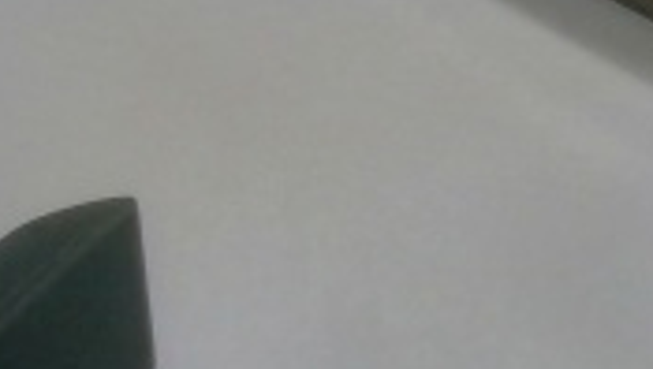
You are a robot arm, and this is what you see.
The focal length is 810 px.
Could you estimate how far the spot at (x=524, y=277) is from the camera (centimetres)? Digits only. 18.4
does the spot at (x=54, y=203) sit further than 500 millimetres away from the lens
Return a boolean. false
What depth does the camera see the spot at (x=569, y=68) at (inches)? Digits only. 9.4
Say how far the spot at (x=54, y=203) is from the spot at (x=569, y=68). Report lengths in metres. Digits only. 0.149
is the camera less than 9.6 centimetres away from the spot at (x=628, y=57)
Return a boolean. false
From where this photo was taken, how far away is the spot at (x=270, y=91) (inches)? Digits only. 9.7
